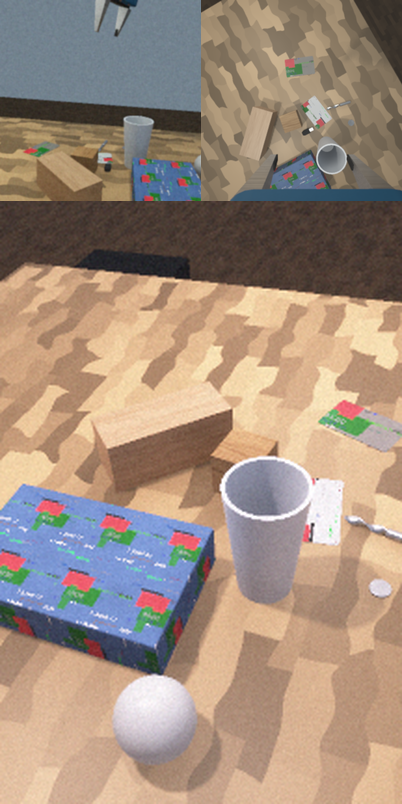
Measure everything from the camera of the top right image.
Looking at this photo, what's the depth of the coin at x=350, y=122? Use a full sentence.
The coin at x=350, y=122 appears at a camera distance of 0.431 meters.

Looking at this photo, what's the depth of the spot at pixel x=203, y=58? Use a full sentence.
The spot at pixel x=203, y=58 appears at a camera distance of 0.466 meters.

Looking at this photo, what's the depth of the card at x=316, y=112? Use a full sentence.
The card at x=316, y=112 appears at a camera distance of 0.439 meters.

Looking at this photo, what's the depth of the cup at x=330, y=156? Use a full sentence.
The cup at x=330, y=156 appears at a camera distance of 0.401 meters.

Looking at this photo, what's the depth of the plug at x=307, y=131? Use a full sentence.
The plug at x=307, y=131 appears at a camera distance of 0.431 meters.

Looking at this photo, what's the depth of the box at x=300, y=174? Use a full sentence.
The box at x=300, y=174 appears at a camera distance of 0.398 meters.

